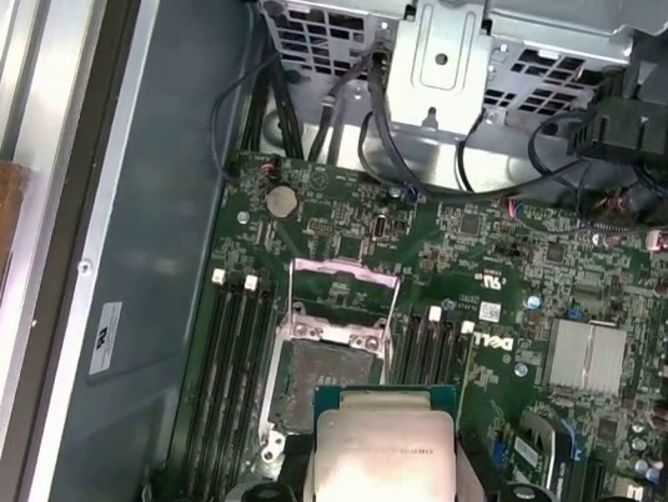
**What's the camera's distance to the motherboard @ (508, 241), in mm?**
I'd say 319 mm.

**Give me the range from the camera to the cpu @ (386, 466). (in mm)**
Around 148 mm.

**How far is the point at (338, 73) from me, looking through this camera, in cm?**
It's about 33 cm away.

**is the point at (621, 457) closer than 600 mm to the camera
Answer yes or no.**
Yes.

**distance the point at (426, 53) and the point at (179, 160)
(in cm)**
Straight line: 14 cm.

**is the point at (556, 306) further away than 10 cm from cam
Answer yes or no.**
Yes.

